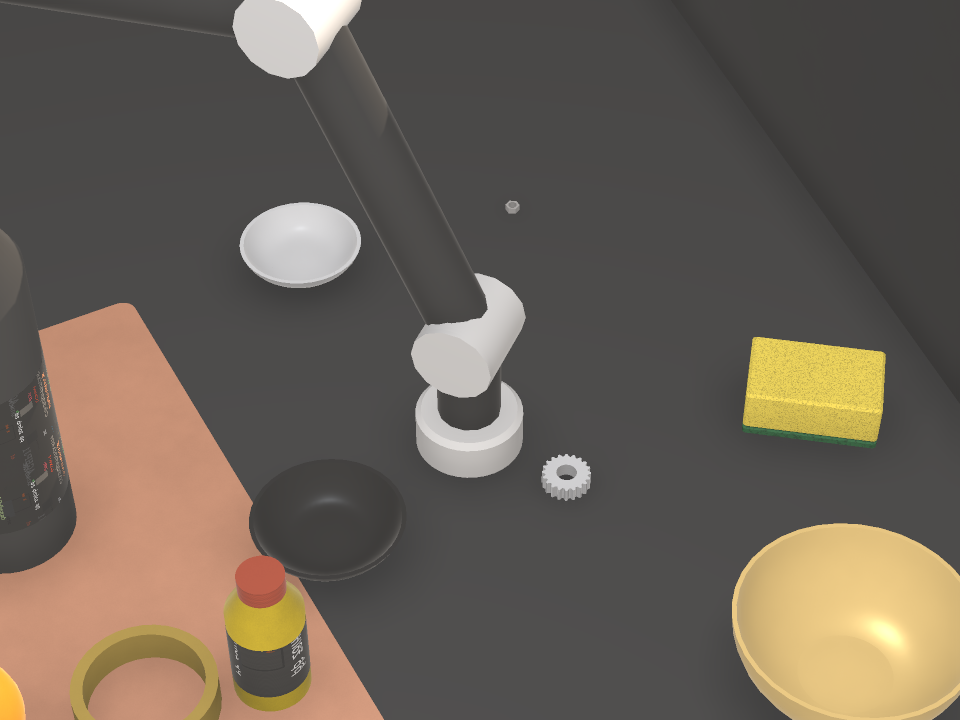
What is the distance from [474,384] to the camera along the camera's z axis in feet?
4.484

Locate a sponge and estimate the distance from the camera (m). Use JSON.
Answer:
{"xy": [814, 392], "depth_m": 1.438}

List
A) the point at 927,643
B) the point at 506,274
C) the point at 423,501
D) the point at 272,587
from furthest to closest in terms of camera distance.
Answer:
1. the point at 506,274
2. the point at 423,501
3. the point at 927,643
4. the point at 272,587

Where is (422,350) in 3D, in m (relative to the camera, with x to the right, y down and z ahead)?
(-0.038, -0.006, 1.365)

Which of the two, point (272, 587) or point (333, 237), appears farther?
point (333, 237)

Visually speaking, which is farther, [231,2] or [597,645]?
[597,645]

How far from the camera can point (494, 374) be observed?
1369 millimetres

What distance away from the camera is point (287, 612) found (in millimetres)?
1247

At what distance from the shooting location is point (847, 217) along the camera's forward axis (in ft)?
5.215

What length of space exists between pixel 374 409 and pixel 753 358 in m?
0.271

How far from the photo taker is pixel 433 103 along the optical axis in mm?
1729

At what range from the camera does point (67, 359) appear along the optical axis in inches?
59.67

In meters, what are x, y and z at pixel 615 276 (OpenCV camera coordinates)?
(0.103, -0.064, 1.579)

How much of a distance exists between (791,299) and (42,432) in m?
0.576

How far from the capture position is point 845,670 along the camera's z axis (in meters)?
1.313

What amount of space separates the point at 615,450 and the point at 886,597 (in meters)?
0.223

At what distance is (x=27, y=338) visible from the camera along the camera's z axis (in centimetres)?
126.3

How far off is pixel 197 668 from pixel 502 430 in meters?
0.266
